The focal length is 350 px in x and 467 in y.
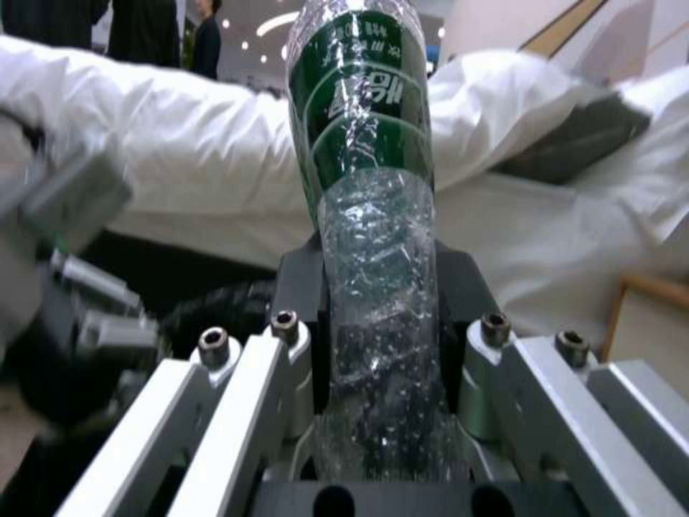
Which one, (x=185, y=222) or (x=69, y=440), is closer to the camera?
(x=69, y=440)

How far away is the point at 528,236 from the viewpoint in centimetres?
60.3

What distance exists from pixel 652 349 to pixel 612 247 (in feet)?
0.45

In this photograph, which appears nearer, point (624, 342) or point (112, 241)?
point (624, 342)

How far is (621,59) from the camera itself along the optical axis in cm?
83.7

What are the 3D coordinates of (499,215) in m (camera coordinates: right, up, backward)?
(0.267, 0.057, -0.606)

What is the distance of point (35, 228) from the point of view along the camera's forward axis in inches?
5.52

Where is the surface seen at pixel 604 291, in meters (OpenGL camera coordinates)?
(0.437, -0.041, -0.583)

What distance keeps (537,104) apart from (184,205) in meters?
0.63

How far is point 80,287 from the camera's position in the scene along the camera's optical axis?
0.18 metres

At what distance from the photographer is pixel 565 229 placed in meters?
0.60

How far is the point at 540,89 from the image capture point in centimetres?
59.6

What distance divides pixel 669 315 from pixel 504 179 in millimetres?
269

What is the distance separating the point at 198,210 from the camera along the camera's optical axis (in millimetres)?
617

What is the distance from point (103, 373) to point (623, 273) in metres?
0.71

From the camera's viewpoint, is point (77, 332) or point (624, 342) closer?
point (77, 332)

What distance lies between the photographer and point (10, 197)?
137mm

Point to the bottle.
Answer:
[369,216]
